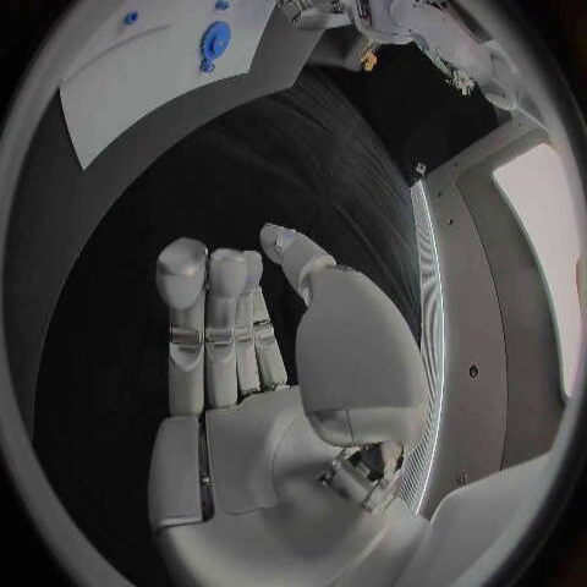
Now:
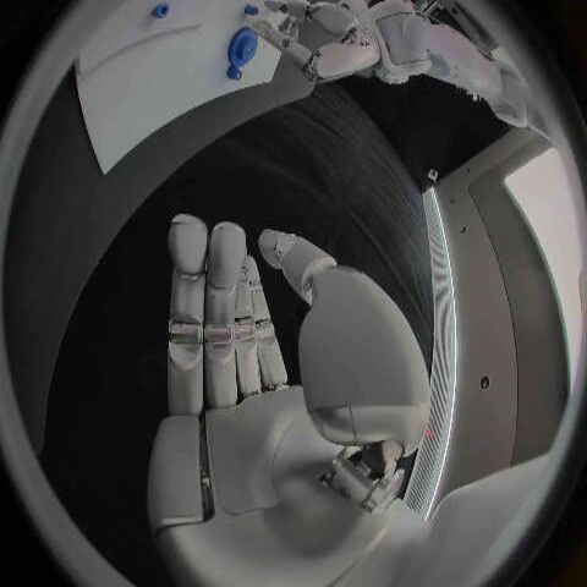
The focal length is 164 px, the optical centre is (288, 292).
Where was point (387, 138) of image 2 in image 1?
[375, 133]
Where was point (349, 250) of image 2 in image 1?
[335, 243]
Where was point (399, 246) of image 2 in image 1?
[385, 238]
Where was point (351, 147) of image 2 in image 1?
[338, 140]
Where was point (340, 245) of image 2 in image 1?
[324, 235]
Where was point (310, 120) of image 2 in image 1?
[296, 113]
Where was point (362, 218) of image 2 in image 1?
[347, 209]
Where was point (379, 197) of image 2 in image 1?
[366, 190]
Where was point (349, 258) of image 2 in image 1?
[333, 249]
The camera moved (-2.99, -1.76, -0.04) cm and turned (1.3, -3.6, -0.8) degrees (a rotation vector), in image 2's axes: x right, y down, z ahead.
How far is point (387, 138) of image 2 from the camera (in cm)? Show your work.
Match in image 1: (375, 133)
Lens distortion: too large to triangulate
Depth ≈ 193.8 cm
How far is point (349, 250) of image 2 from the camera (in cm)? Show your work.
Match in image 1: (335, 243)
Lens distortion: too large to triangulate
Depth ≈ 86.7 cm
